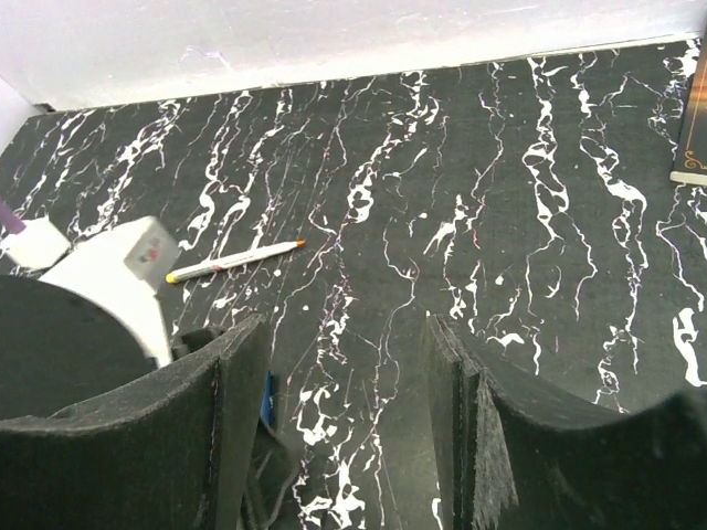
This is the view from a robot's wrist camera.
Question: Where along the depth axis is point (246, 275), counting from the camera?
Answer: 43.2cm.

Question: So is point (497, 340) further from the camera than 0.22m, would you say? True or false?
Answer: True.

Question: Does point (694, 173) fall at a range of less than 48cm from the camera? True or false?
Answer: True.

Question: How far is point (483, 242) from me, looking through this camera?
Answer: 37.5cm.

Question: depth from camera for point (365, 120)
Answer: 49.5cm.

